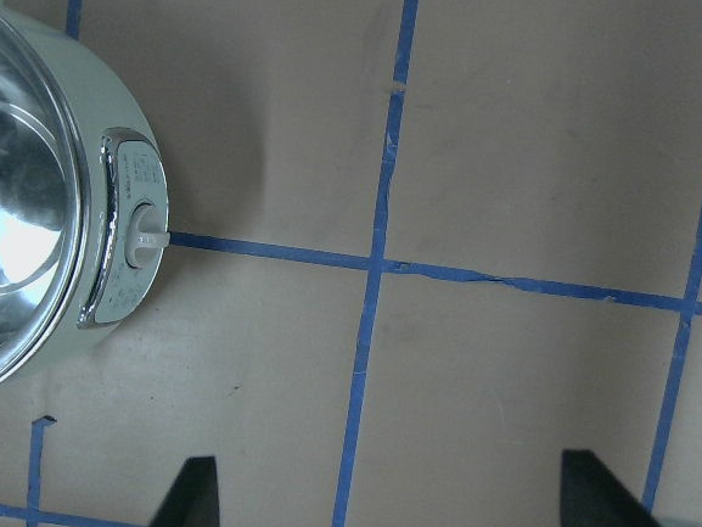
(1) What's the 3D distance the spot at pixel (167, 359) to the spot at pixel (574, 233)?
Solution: about 32 centimetres
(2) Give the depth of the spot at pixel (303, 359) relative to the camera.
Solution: about 43 centimetres
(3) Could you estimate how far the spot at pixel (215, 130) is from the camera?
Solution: about 41 centimetres
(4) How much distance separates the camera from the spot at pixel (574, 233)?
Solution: about 42 centimetres
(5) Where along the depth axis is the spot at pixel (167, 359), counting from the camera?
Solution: about 43 centimetres
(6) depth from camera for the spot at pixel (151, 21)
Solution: about 40 centimetres
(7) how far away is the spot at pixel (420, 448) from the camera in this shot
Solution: about 44 centimetres
